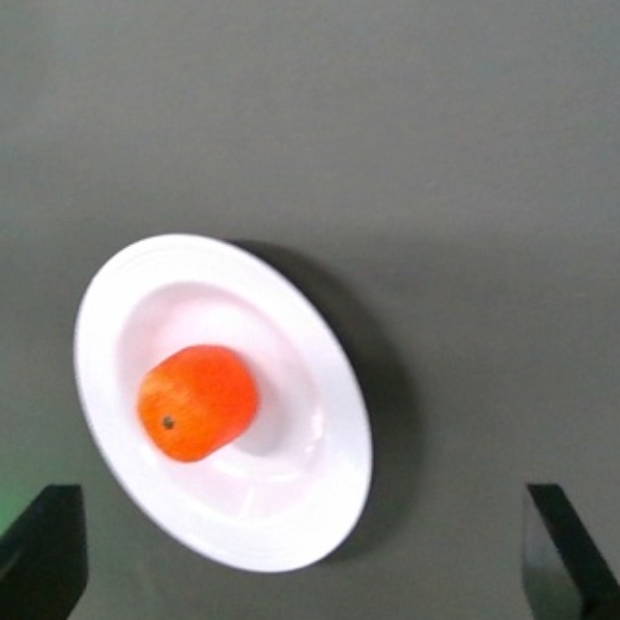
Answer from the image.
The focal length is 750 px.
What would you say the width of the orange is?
About 70 millimeters.
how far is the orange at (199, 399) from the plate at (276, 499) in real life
My estimate is 85 millimeters.
